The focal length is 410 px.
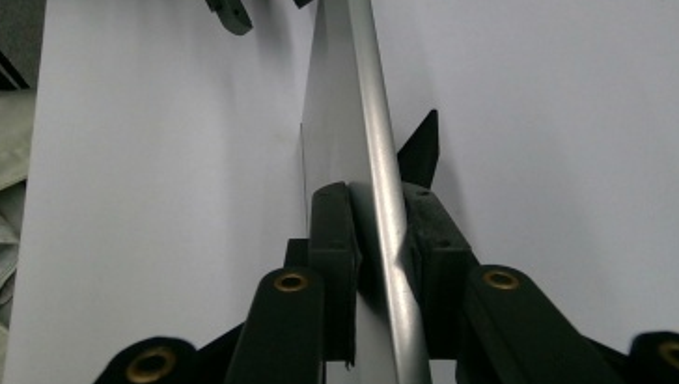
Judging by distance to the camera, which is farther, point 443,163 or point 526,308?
point 443,163

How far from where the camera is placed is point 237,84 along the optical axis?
0.910ft

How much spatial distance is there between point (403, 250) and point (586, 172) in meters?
0.23

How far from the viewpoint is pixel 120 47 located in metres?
0.29

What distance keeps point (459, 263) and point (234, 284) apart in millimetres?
187

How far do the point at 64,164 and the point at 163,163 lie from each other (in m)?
0.07

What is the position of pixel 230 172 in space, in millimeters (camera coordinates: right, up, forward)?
(-69, 13, 257)

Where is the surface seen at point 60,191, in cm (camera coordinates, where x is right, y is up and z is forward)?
(-17.8, 0.1, 25.5)

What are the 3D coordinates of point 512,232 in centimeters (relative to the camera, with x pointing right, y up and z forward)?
(10.3, -2.4, 24.3)

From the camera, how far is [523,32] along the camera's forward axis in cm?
28.8

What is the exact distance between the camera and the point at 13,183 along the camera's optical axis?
0.30 metres

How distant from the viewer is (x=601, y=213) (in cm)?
24.6

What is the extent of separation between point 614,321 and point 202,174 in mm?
257

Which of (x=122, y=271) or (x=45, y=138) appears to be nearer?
(x=122, y=271)

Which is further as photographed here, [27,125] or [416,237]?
[27,125]

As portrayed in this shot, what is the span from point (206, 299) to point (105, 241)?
7.4 cm

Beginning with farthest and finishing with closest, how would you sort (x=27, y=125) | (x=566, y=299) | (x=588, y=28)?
(x=27, y=125) > (x=588, y=28) > (x=566, y=299)

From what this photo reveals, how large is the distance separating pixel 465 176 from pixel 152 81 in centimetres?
22.1

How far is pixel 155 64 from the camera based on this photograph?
28.4 centimetres

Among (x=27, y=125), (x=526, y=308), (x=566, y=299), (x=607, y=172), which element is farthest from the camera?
(x=27, y=125)

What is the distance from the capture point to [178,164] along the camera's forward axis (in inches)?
10.23

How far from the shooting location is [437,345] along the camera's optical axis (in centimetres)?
7.7

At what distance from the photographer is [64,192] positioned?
25.5 cm
